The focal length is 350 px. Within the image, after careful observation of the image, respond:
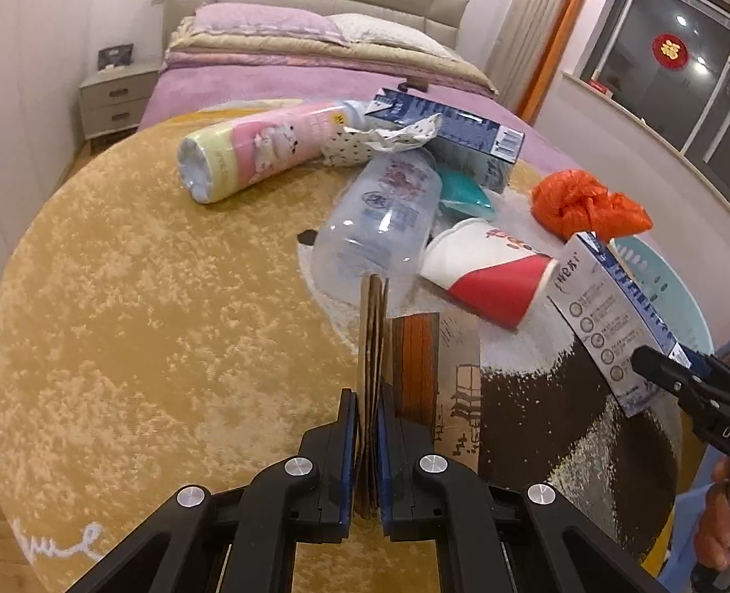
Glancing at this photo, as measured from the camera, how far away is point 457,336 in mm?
120

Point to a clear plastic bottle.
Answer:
[379, 222]

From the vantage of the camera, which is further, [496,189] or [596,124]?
[596,124]

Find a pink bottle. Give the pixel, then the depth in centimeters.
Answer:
[261,149], 20.4 centimeters

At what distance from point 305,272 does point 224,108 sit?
26.0cm

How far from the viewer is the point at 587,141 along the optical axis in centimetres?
176.0

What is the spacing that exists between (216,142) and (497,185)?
206 mm

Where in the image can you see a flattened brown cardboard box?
(424, 368)

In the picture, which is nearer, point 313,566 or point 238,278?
point 313,566

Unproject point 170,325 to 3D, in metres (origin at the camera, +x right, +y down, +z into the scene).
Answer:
(-0.099, 0.014, 0.156)

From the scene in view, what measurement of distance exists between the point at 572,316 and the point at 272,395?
8.57 inches

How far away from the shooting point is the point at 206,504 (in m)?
0.059

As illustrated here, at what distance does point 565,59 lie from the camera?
1687 mm

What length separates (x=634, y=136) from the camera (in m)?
1.448

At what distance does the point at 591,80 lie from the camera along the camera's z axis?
162.7 cm

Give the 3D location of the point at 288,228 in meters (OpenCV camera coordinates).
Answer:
(-0.050, -0.045, 0.218)

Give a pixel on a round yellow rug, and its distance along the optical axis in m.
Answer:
(143, 306), 0.157 m

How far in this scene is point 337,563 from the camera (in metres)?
0.109

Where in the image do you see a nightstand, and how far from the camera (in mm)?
(115, 98), 1253 mm

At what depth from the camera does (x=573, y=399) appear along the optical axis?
0.188 meters

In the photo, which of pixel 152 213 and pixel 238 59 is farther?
pixel 238 59

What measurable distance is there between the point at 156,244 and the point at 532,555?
0.226 metres
